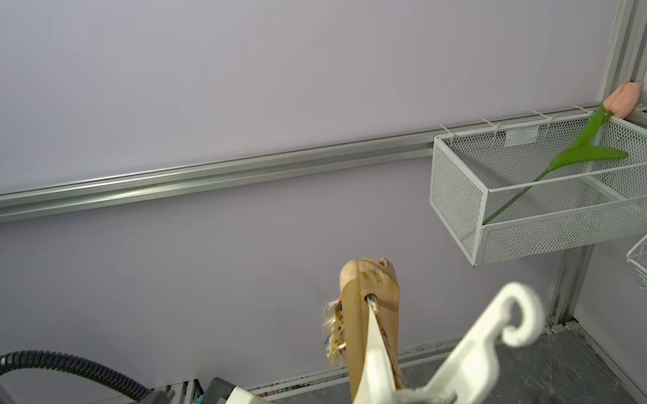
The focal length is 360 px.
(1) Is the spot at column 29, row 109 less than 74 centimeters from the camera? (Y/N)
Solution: Y
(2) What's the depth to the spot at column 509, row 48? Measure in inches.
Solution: Its depth is about 18.6 inches.
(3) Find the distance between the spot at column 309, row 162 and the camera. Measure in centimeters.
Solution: 48.5 centimeters from the camera.
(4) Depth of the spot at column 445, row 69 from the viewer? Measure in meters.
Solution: Looks like 0.476 meters.
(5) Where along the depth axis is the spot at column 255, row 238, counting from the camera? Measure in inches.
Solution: The camera is 21.3 inches from the spot at column 255, row 238.
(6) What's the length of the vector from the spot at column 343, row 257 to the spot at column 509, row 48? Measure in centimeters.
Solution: 36.5 centimeters
